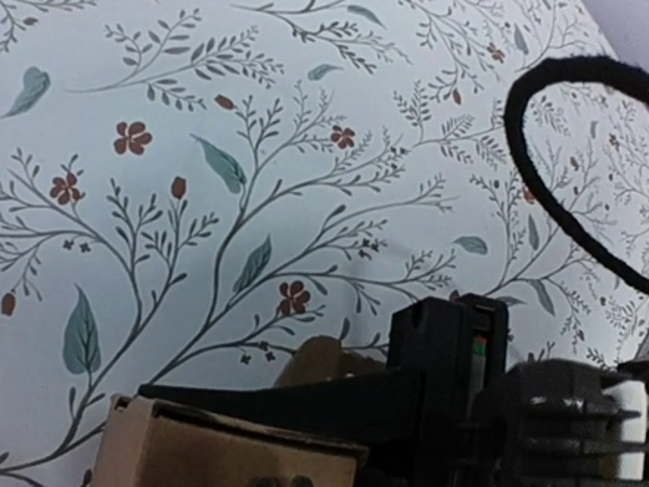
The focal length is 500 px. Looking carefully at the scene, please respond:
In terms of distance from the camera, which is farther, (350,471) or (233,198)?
(233,198)

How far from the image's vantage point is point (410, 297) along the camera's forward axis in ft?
0.796

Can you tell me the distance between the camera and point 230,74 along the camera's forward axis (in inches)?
8.96

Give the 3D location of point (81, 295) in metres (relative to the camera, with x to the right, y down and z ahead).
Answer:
(-0.089, 0.020, 0.170)

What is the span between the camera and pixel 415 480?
0.119 metres

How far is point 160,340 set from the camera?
18.0cm

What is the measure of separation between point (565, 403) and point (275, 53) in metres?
0.228

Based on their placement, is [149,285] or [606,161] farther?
[606,161]

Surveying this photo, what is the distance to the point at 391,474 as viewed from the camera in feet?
0.414

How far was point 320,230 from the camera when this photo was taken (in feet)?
0.747

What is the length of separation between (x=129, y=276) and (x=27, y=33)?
12.1 centimetres

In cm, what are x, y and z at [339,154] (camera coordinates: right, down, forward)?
(0.8, -4.4, 24.5)

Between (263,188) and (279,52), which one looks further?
(279,52)

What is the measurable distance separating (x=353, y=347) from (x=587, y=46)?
43.2 cm

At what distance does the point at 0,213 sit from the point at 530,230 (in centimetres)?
29.1

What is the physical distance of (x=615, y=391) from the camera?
2.58 inches

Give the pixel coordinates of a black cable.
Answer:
(612, 86)

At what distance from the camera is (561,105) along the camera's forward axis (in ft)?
1.234
